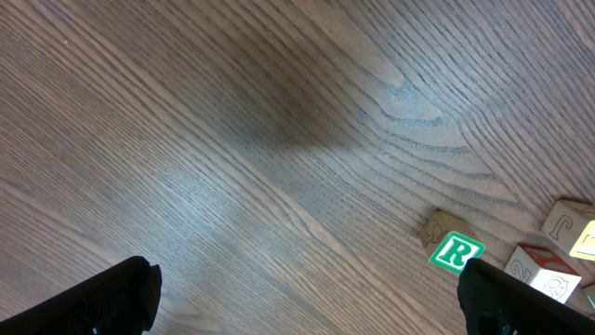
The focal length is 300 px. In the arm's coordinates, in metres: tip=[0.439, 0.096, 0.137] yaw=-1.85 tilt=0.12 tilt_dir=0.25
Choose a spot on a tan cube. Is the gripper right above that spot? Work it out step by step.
Tan cube: pixel (569, 226)
Where the gripper would land: (308, 148)
Gap right in the picture ≈ 0.186 m
Gap up in the picture ≈ -0.046 m
Picture right, in the arm's axes = (cos(yaw), sin(yaw)) = (cos(-1.85), sin(-1.85)) = (-0.276, -0.961)
Picture up, in the arm's axes = (-sin(yaw), cos(yaw)) = (0.961, -0.276)
Move = gap right × picture right + gap up × picture up = 0.186 × (-0.276, -0.961) + (-0.046) × (0.961, -0.276) = (-0.096, -0.166) m
Target = tip + move = (0.439, 0.096) + (-0.096, -0.166) = (0.343, -0.070) m
Length of the move = √((-0.096)² + (-0.166)²) = 0.192 m
Lined up (within 0.02 m)? 0.192 ≥ 0.02, so no
